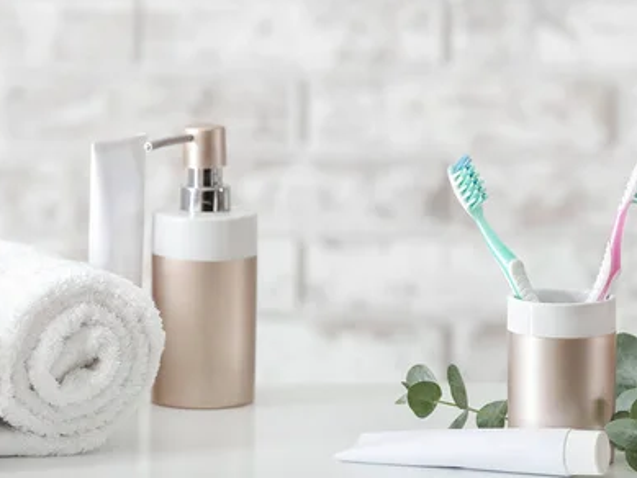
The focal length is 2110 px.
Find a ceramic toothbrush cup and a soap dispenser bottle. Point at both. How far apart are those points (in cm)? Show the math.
Ceramic toothbrush cup: at (560, 360), depth: about 132.9 cm
Soap dispenser bottle: at (205, 282), depth: about 141.9 cm
Gap in the image plane: about 23.7 cm
Depth gap = 141.9 - 132.9 = 9.0 cm
Straight-line distance = sqrt(gap in the image plane^2 + depth gap^2) = sqrt(23.7^2 + 9.0^2) = 25.4 cm
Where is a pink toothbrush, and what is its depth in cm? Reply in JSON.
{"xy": [629, 197], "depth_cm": 134.0}
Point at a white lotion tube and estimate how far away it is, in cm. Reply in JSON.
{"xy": [118, 207], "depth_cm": 143.4}
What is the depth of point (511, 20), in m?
1.768
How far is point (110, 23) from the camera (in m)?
1.765
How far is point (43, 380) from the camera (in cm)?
131.3
